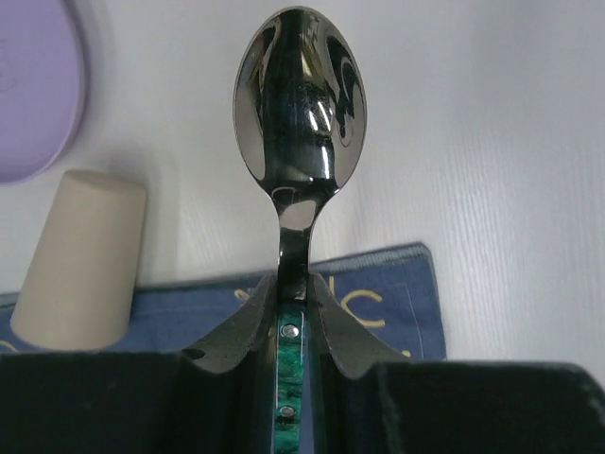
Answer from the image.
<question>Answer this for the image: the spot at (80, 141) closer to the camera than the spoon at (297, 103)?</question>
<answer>No</answer>
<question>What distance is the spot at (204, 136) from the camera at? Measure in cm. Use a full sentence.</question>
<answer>The spot at (204, 136) lies at roughly 29.9 centimeters from the camera.</answer>
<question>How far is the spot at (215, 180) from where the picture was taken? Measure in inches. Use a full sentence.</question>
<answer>The distance from the camera to the spot at (215, 180) is 12.1 inches.</answer>
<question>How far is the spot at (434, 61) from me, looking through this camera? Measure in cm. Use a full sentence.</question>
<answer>The spot at (434, 61) appears at a camera distance of 25.4 centimeters.</answer>
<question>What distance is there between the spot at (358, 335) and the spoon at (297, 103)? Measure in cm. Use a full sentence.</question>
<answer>Measured in 3D, the distance from the spot at (358, 335) to the spoon at (297, 103) is 7.1 centimeters.</answer>
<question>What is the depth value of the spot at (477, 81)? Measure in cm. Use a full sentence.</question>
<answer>The z-distance from the camera to the spot at (477, 81) is 25.2 centimeters.</answer>
